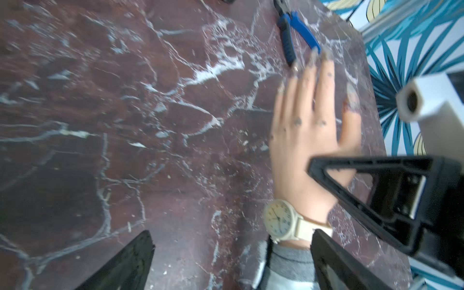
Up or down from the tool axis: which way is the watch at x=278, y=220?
Move the gripper down.
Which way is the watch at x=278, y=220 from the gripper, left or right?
From what I can see, right.
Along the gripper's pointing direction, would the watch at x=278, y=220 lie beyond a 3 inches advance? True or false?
false
